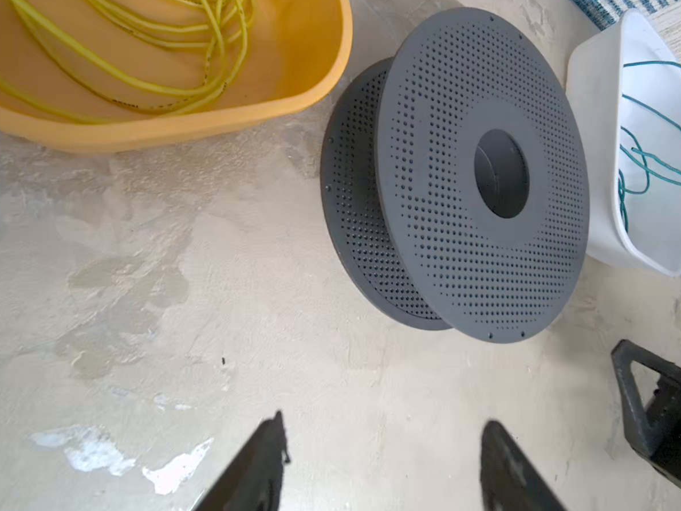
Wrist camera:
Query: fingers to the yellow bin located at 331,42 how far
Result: approx 6.8 inches
